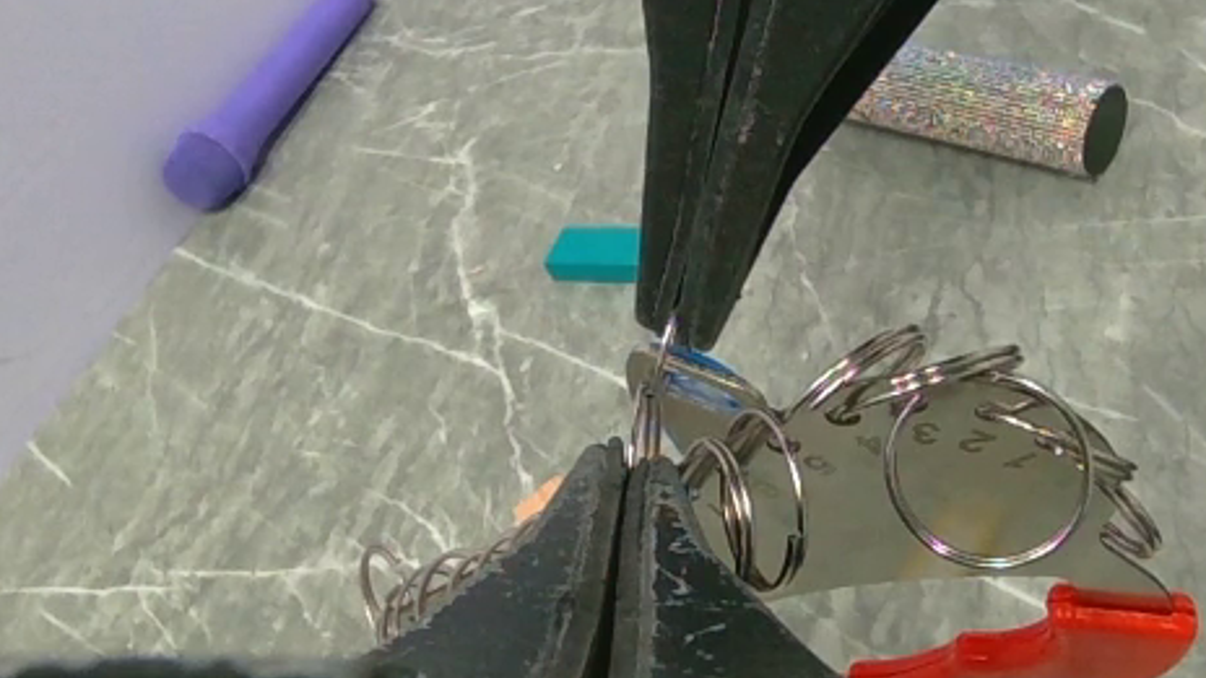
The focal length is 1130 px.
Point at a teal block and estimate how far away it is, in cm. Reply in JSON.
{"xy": [596, 248], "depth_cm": 54.3}
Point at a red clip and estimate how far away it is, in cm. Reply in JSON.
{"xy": [1108, 642], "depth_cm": 15.6}
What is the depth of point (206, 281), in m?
0.677
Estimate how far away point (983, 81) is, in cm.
48.2
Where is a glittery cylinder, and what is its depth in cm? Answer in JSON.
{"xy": [1030, 115], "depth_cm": 46.7}
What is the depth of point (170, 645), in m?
0.494
